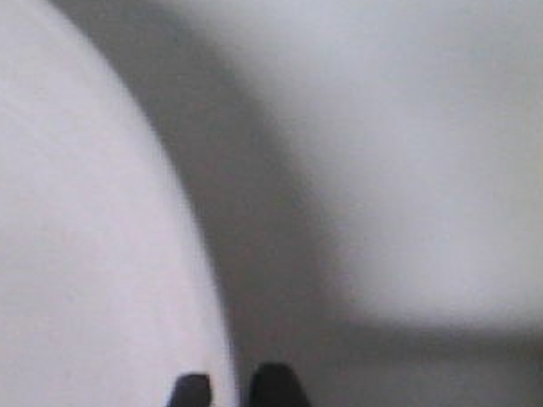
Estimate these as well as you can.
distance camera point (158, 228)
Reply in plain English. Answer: 14 cm or so.
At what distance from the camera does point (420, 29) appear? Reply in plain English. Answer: I'd say 15 cm.
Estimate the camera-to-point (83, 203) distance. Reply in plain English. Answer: It's 15 cm away.
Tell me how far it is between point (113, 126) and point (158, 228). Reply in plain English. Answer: About 2 cm apart.
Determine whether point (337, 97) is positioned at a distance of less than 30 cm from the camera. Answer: yes
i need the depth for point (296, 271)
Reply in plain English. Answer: About 14 cm.
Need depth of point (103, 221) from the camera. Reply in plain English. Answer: Somewhere near 15 cm.
